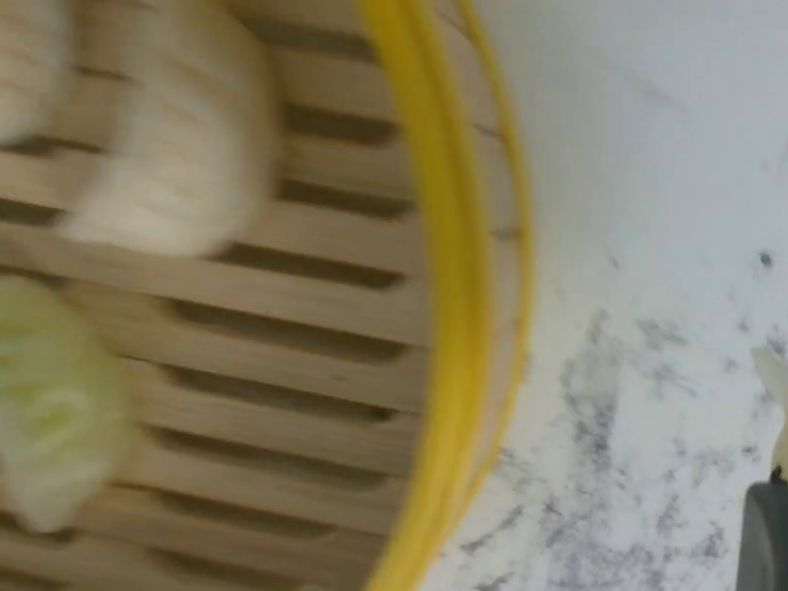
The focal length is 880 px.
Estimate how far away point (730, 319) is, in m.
0.194
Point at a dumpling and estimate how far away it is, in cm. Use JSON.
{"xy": [178, 192], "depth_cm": 15.4}
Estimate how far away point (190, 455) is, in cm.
18.9
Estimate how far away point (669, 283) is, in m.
0.195
